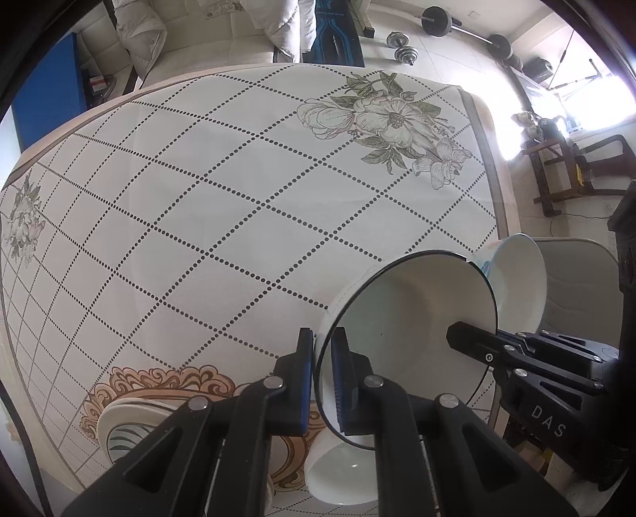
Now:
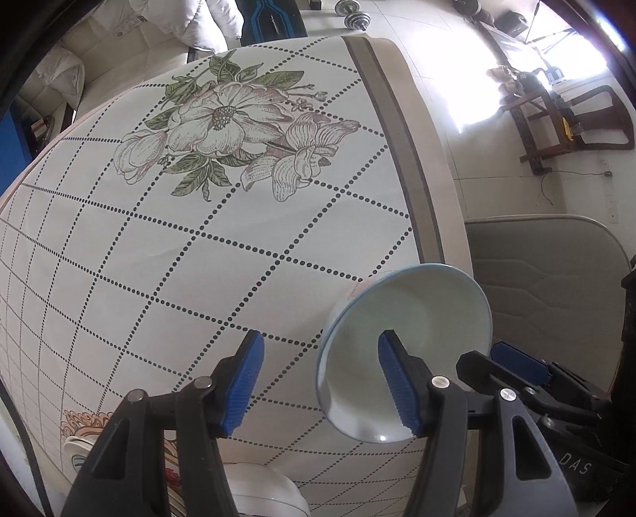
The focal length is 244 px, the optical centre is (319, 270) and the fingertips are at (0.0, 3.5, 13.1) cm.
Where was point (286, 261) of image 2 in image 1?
[436, 229]
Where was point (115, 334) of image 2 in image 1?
[272, 266]
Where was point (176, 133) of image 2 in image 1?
[362, 117]
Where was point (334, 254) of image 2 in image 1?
[460, 231]
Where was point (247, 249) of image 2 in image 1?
[414, 214]
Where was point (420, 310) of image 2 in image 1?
[502, 280]
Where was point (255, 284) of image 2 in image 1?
[417, 240]
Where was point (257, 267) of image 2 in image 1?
[420, 228]
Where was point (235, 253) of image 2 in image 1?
[407, 215]
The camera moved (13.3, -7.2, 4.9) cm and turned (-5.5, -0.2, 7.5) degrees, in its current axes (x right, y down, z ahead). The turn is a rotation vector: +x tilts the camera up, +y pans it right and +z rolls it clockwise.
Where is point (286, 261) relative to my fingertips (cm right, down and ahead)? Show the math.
Same point in image 1: (436, 229)
Lens distortion: too large to triangulate
Depth by eye ≈ 16.8 cm
Right of the camera = (x − centre x) × depth / focal length = (286 − 319) × 16.8 / 244 = -2.3 cm
Down from the camera = (y − centre y) × depth / focal length = (261 − 270) × 16.8 / 244 = -0.6 cm
From the fingertips = (right, down, depth) − fingertips = (-2.3, -0.6, 16.8) − (0.0, 3.5, 13.1) = (-2.3, -4.1, 3.7) cm
Between the fingers? no
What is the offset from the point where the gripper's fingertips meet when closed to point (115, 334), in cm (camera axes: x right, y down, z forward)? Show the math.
Same point in image 1: (272, 266)
Lens distortion: too large to triangulate
Depth by eye ≈ 15.0 cm
Right of the camera ≈ -17.6 cm
Down from the camera ≈ 5.5 cm
From the fingertips = (right, down, depth) − fingertips = (-17.6, 5.5, 15.0) − (0.0, 3.5, 13.1) = (-17.6, 2.0, 1.9) cm
Between the fingers? no
